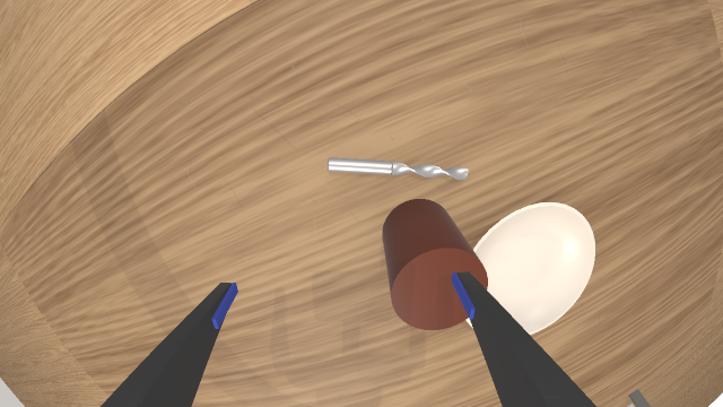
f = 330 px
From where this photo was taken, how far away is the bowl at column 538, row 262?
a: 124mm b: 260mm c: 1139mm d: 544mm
b
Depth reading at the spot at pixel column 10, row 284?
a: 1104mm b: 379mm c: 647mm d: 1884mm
a
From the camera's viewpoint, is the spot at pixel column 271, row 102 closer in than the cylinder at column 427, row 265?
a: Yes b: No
b
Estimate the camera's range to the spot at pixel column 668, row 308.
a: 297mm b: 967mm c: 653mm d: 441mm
a
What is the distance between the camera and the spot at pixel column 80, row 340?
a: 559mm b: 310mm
b
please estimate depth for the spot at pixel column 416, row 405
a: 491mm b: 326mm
b
